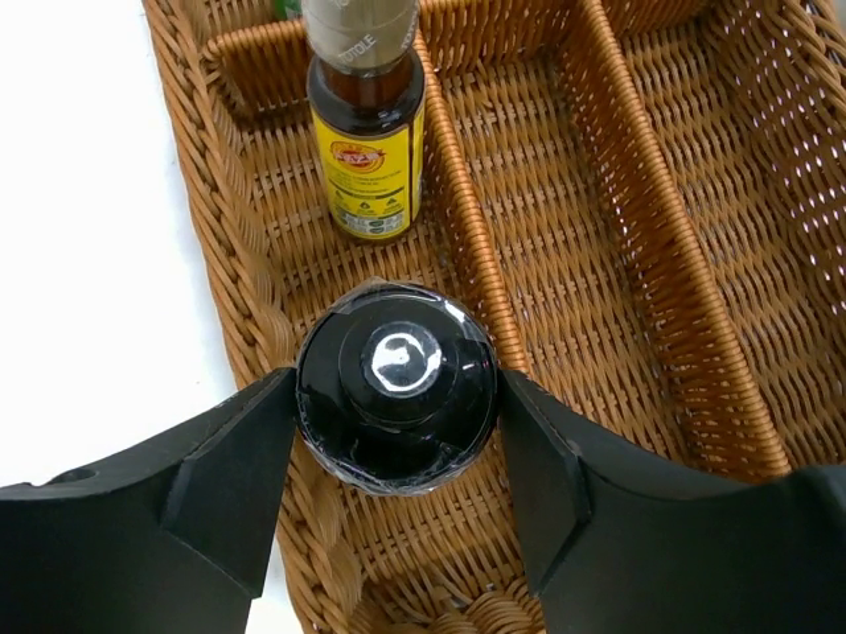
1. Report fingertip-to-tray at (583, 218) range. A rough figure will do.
6 inches
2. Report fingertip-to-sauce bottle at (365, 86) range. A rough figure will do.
3 inches
